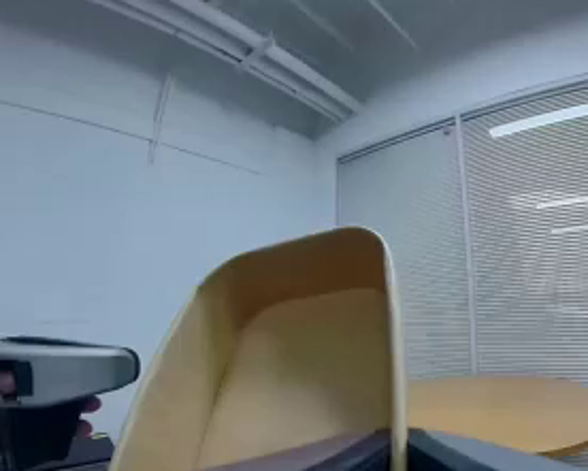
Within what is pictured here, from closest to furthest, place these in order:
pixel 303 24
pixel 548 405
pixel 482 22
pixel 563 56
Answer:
pixel 548 405
pixel 563 56
pixel 482 22
pixel 303 24

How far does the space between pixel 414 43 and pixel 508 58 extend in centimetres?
72.5

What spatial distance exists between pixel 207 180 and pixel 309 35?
5.374ft

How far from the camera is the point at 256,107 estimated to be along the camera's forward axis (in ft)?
8.68

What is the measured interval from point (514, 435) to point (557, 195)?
4.388 ft

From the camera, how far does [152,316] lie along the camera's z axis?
1882mm

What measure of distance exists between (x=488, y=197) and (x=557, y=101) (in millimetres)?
715

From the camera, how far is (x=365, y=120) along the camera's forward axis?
2.54 m

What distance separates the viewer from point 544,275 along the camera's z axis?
4.316ft

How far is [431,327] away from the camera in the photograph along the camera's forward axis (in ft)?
5.93

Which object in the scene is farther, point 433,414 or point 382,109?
point 382,109

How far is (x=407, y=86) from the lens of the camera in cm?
225.5

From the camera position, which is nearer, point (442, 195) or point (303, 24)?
point (442, 195)

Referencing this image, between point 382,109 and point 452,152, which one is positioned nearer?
point 452,152

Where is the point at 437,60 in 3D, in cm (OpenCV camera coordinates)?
(95.4, -132.0, 208.3)

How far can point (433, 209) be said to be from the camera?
6.351ft

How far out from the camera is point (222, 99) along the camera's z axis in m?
2.47

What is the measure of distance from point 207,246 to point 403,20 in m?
2.34

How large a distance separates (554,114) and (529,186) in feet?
1.55

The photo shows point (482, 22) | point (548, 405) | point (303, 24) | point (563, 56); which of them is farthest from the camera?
point (303, 24)

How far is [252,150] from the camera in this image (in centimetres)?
253.7

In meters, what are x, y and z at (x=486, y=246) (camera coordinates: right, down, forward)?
(1.081, 0.039, 1.608)

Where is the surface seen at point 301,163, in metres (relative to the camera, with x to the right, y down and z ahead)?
(0.050, -0.611, 2.793)
